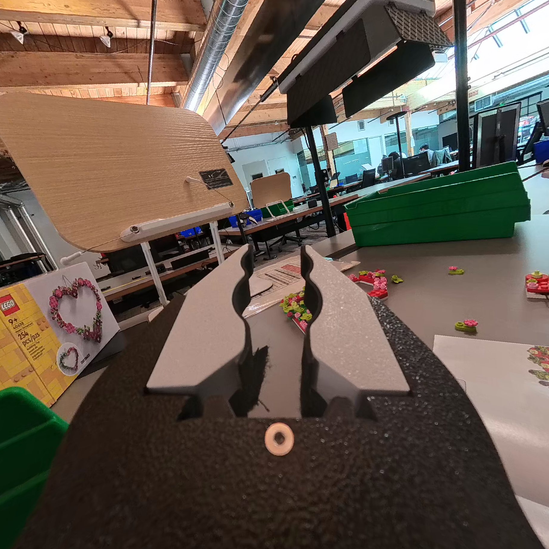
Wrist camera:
I'd like the distance from the camera to the wooden book stand @ (107,170).
366 mm from the camera.

Which of the printed picture sheet @ (502,388) and the spot at (40,43) is at the front, depth-wise?
It's the printed picture sheet @ (502,388).

how far between the lego box @ (42,326) and the wooden book stand @ (107,170)
Roughly 233 mm in a straight line.

Determine whether the spot at (31,7) is located at a distance greater than 1000 mm from the camera.
Yes.

